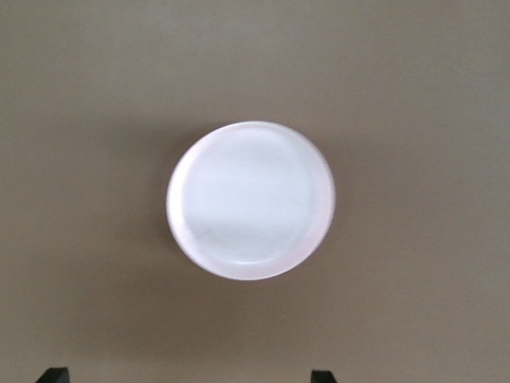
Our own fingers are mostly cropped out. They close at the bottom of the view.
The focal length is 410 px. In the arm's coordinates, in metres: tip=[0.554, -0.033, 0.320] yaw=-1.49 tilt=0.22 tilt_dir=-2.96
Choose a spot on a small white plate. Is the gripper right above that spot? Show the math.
Small white plate: at (251, 192)
Where the gripper would land: (202, 190)
Error right in the picture ≈ 0.056 m
Error up in the picture ≈ -0.004 m
Picture right, in the arm's axes = (cos(yaw), sin(yaw)) = (cos(-1.49), sin(-1.49)) = (0.081, -0.997)
Picture up, in the arm's axes = (-sin(yaw), cos(yaw)) = (0.997, 0.081)
Move = error right × picture right + error up × picture up = 0.056 × (0.081, -0.997) + (-0.004) × (0.997, 0.081) = (0.001, -0.056) m
Goal = tip + move = (0.554, -0.033) + (0.001, -0.056) = (0.555, -0.089) m
Distance to move = √(0.001² + (-0.056)²) = 0.056 m
Lined up (within 0.02 m)? 0.056 ≥ 0.02, so no
